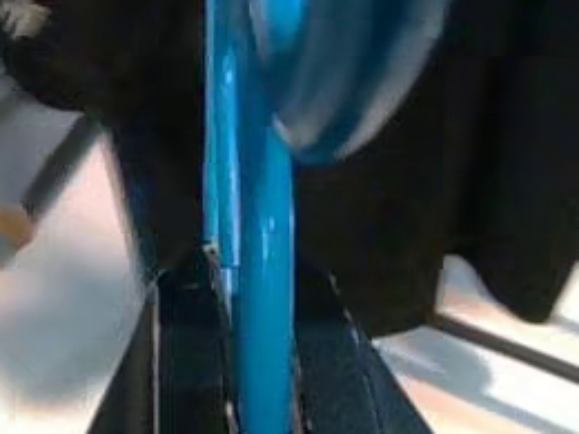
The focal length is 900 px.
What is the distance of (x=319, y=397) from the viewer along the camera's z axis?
76mm

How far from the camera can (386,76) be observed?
0.07 metres

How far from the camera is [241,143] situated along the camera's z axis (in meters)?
0.07

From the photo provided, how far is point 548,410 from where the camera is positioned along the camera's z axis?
864 mm

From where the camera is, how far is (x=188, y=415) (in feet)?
0.24

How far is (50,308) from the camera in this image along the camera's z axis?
91.7 cm

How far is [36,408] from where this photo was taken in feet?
2.83

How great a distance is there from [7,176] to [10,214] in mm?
93

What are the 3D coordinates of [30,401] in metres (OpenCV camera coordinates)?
(-0.251, 0.178, 0.864)

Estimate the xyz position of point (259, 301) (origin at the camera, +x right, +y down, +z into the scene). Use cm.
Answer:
(-0.2, 0.6, 7.2)

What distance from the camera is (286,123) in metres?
0.07

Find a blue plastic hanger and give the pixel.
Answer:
[237, 10]
